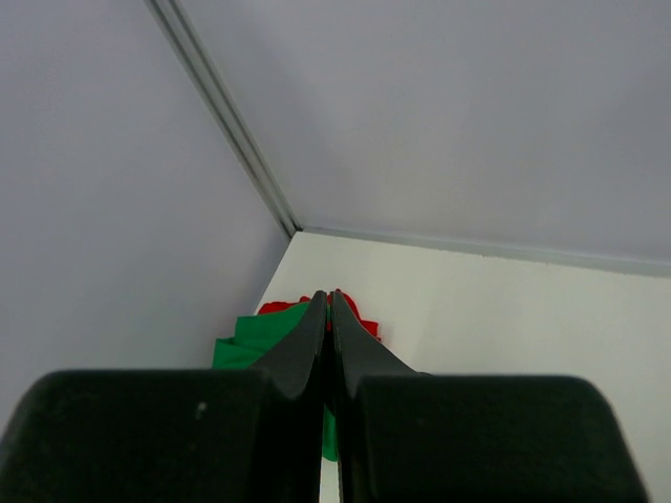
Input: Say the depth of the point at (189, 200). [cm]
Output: 62.5 cm
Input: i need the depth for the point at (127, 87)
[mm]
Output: 511 mm
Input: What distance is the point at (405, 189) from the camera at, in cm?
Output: 66.4 cm
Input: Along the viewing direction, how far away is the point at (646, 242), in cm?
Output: 57.1 cm
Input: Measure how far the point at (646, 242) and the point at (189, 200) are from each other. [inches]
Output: 26.2 in
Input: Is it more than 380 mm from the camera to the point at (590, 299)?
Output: Yes
